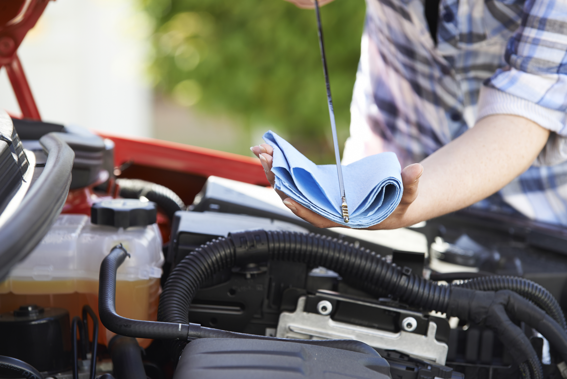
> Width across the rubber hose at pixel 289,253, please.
Around 2.8 cm.
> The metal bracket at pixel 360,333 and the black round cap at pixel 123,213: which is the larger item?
The metal bracket.
